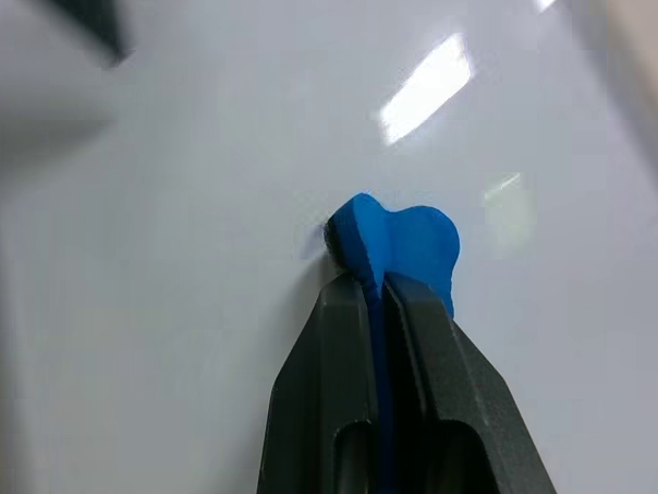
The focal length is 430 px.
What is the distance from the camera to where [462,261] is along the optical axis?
0.397ft

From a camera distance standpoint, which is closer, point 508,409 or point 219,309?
point 508,409

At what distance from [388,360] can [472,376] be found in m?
0.015

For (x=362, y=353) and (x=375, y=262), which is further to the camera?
(x=375, y=262)

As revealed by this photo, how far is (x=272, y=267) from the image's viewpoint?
0.106 metres

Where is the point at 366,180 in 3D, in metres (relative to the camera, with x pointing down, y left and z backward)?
(-0.018, -0.010, -0.119)

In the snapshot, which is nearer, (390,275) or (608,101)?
(390,275)

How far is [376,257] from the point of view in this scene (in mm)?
95

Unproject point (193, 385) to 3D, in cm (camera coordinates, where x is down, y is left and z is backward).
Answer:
(3.1, 3.0, -9.5)

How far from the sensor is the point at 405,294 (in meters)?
0.079

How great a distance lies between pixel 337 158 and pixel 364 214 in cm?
2.4

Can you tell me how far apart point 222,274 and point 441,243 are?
5.6cm

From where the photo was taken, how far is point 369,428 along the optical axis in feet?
0.190

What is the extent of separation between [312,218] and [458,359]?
5.7 centimetres

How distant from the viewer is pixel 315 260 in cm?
10.9

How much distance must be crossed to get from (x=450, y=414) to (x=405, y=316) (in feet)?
0.061

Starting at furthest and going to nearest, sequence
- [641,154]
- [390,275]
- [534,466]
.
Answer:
[641,154]
[390,275]
[534,466]

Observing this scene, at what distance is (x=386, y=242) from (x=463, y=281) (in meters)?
0.030

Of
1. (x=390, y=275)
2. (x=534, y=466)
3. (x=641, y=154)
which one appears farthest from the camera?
(x=641, y=154)

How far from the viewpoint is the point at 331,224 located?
0.104 metres

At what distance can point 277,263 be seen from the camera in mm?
107

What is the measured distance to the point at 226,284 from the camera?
0.337 feet

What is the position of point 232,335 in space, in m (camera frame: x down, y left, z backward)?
(0.020, 0.022, -0.100)
